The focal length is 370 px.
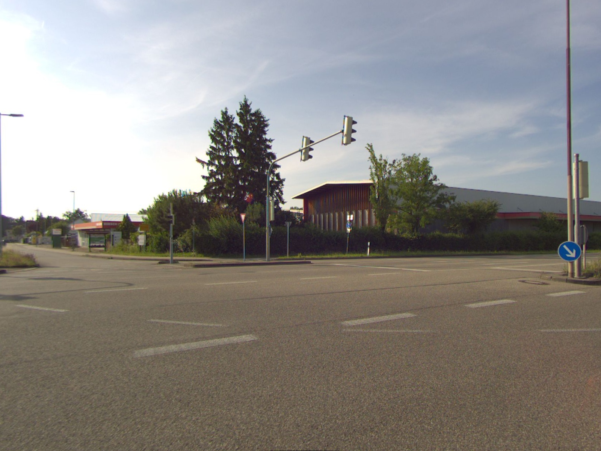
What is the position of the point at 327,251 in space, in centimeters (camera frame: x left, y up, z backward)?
(-217, -206, -2996)

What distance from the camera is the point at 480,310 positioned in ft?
22.0

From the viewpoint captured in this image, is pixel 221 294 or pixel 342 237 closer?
pixel 221 294

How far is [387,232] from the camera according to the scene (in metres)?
39.5

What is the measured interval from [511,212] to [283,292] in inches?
2582

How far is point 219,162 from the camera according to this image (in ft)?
128

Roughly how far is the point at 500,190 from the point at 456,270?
58342 mm

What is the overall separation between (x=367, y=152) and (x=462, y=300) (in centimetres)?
3407

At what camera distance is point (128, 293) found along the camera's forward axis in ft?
26.8

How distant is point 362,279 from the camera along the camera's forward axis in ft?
35.1

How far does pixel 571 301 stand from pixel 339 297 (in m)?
4.88

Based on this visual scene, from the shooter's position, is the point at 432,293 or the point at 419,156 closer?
the point at 432,293

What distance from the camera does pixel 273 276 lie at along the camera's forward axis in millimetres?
11693

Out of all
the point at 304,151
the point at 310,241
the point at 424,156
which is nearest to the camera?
the point at 304,151

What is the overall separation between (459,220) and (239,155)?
2661 centimetres

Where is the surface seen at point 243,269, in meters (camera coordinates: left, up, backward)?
(2.25, -1.69, -14.77)

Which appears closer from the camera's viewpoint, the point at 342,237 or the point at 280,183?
the point at 342,237

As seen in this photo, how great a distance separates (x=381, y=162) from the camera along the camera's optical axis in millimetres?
38512

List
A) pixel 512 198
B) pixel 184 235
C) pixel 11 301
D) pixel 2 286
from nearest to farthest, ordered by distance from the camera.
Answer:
pixel 11 301 < pixel 2 286 < pixel 184 235 < pixel 512 198

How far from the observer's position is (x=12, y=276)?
1276 centimetres

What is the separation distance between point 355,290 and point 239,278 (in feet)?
13.5

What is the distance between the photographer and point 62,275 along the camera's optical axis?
1283 cm

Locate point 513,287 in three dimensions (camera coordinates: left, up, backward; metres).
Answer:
(-5.38, -1.50, -9.24)
